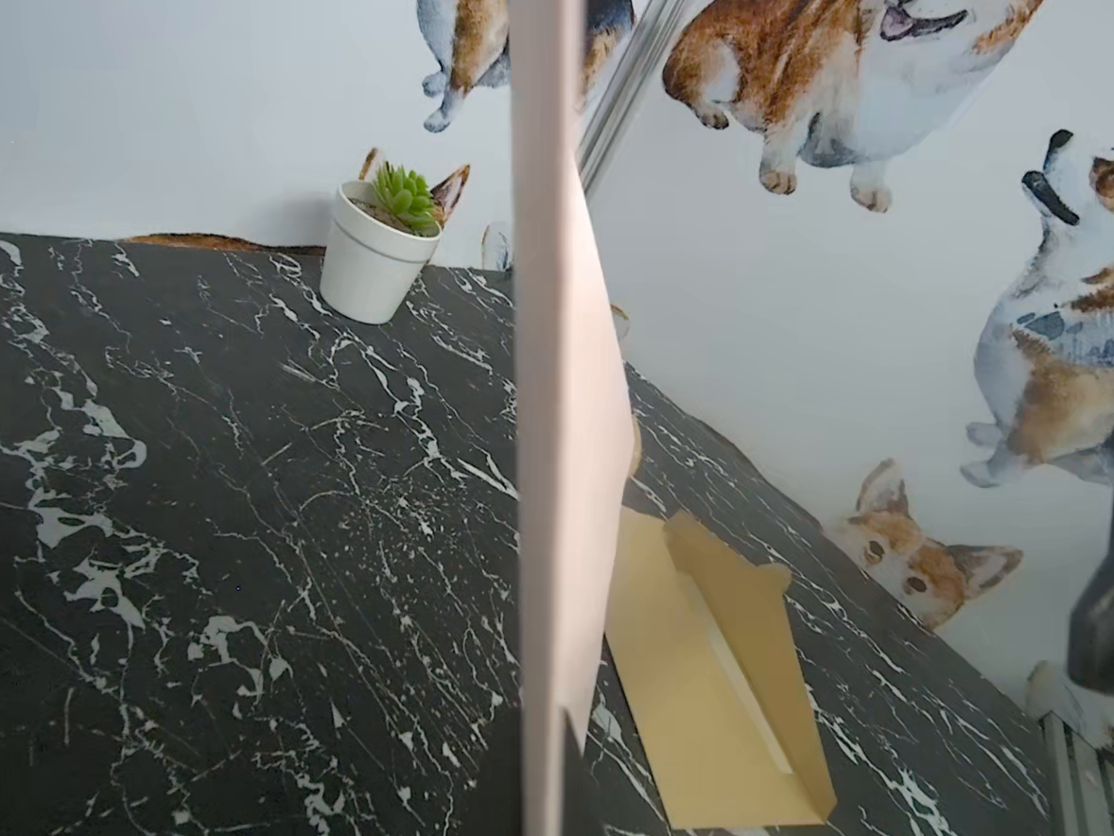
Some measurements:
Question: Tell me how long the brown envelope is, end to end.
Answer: Roughly 20.4cm.

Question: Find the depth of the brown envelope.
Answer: Roughly 44.8cm.

